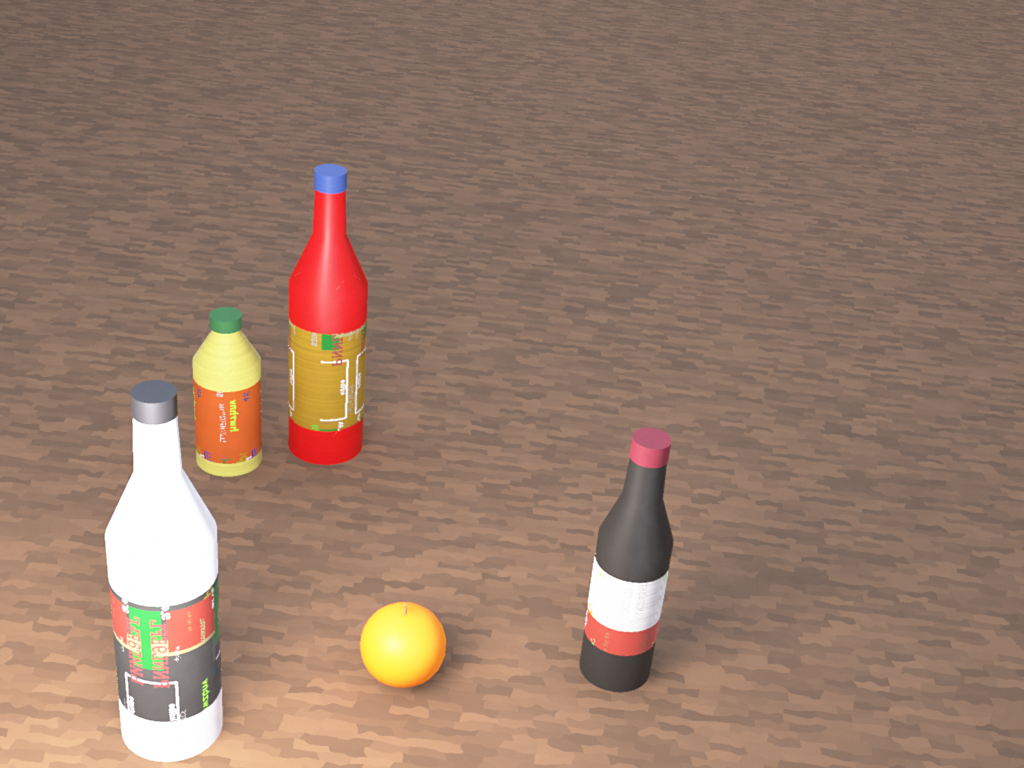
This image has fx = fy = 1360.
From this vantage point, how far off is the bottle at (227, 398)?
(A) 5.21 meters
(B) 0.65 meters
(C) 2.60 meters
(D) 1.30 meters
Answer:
(D)
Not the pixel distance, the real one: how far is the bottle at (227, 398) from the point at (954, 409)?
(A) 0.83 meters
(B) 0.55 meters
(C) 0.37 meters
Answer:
(A)
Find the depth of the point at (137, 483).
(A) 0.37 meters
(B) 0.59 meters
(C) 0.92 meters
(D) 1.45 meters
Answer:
(C)
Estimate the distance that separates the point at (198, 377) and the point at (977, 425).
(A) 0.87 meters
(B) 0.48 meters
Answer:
(A)
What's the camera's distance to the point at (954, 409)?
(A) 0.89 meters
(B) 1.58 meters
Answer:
(B)
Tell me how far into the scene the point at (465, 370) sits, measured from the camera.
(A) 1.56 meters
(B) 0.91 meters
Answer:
(A)
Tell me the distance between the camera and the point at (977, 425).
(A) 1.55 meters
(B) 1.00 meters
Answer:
(A)
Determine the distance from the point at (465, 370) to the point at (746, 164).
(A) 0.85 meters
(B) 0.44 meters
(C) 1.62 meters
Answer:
(A)
